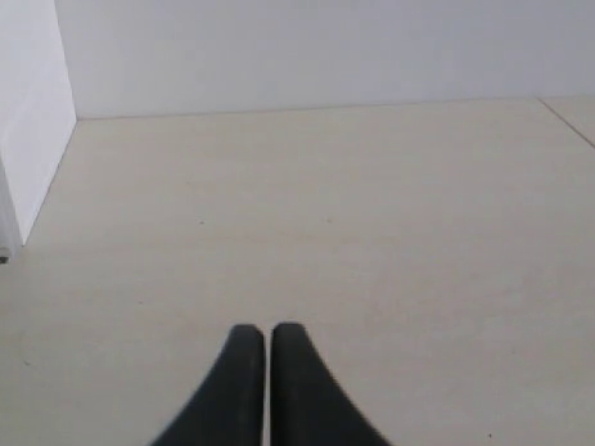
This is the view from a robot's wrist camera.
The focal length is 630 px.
From the viewpoint of this photo, the spot at pixel (567, 233) is 0.497m away.
The spot at pixel (569, 4) and the spot at pixel (27, 1) differ in depth, and the closer of them is the spot at pixel (27, 1).
Of the two, the spot at pixel (572, 152) and the spot at pixel (508, 435), the farther is the spot at pixel (572, 152).
The spot at pixel (379, 246) is at a depth of 0.480m.
The distance separating the spot at pixel (567, 233) and the spot at pixel (508, 435) is roughly 0.213m.
The z-distance from the camera to the spot at pixel (292, 368) is 0.098m.
